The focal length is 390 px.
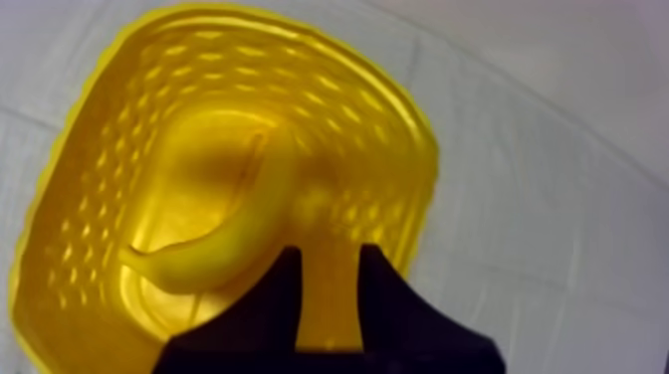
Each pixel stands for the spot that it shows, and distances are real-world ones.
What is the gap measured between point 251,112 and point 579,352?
0.41 m

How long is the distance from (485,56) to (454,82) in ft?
0.18

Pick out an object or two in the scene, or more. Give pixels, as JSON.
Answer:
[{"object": "banana", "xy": [214, 249]}]

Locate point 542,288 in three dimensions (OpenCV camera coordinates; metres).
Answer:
(0.193, 0.099, 0.336)

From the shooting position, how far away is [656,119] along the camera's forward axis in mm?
347

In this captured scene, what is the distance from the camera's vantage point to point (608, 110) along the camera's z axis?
0.37m

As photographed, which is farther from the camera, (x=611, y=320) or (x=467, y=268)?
(x=611, y=320)

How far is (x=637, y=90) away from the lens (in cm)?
32.3

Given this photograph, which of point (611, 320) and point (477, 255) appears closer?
point (477, 255)

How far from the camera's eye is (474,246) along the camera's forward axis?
31.8 centimetres

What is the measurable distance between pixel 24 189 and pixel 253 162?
0.18 m

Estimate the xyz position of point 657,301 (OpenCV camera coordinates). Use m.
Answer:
(0.447, 0.164, 0.405)

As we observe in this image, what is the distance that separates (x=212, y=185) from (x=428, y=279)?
0.592ft

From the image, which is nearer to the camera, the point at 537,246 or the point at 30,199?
the point at 30,199

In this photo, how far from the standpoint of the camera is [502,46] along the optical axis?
1.114 feet

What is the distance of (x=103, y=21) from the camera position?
0.25 metres

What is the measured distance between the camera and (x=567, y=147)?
14.82 inches

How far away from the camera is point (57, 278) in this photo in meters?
0.15
